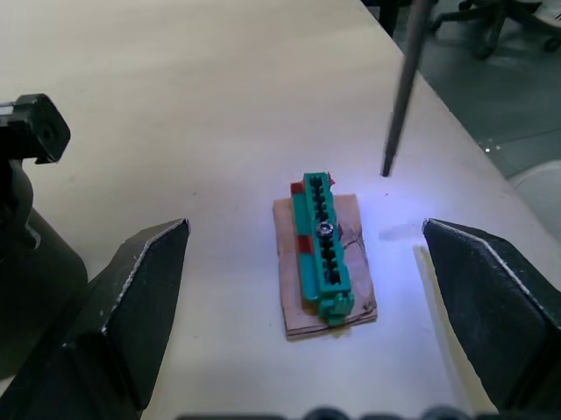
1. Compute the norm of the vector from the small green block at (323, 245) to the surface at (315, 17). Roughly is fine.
168 millimeters
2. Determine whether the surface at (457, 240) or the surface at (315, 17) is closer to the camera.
the surface at (457, 240)
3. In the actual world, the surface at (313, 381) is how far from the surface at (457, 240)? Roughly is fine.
50 millimeters
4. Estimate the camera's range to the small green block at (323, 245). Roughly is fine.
98 millimeters
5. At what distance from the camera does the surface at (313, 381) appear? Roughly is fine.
86 millimeters
